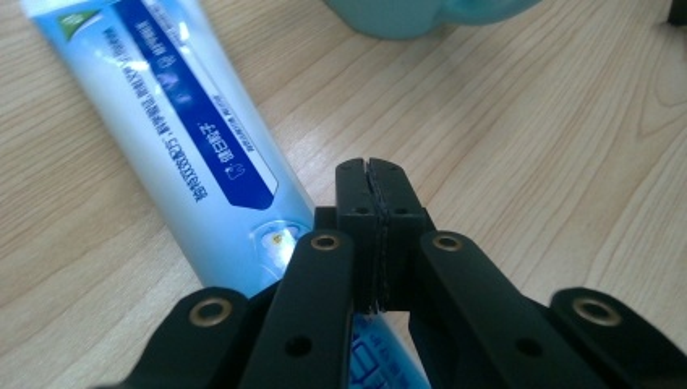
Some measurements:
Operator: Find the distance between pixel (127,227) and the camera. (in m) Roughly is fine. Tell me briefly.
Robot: Depth: 0.12 m.
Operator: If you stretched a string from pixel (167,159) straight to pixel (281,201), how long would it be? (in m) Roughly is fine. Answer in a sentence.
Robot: The distance is about 0.04 m.
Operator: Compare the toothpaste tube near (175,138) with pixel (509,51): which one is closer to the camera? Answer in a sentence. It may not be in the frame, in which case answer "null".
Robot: The toothpaste tube near (175,138) is in front.
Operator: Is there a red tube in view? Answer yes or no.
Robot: No.
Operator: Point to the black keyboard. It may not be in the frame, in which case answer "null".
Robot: null
